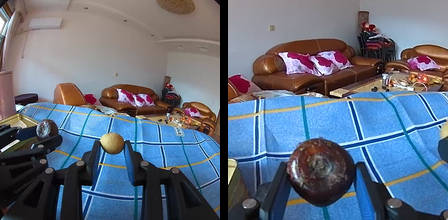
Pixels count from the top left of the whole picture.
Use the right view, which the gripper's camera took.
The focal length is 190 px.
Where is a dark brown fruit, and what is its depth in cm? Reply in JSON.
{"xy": [321, 172], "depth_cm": 10.2}
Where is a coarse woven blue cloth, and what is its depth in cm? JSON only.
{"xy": [390, 131], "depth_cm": 28.9}
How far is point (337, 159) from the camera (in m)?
0.107
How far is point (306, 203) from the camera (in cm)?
20.0
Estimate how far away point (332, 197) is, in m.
0.102
